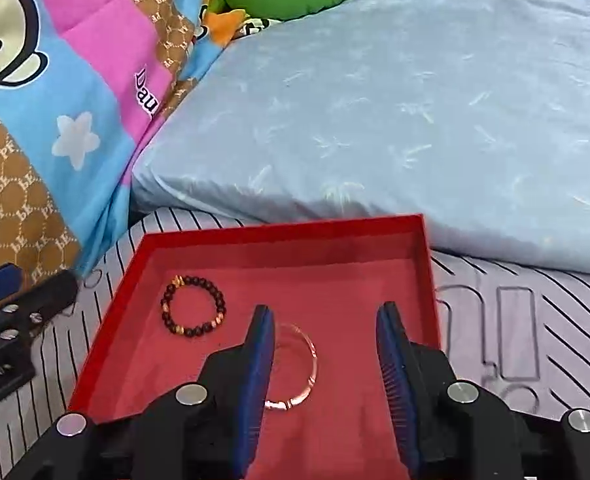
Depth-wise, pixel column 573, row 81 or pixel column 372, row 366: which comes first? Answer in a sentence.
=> That would be pixel column 372, row 366.
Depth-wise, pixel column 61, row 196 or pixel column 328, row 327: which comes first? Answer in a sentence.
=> That would be pixel column 328, row 327.
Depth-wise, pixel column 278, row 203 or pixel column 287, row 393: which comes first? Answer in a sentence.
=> That would be pixel column 287, row 393.
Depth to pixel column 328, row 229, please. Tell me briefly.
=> Somewhere near 313 mm.
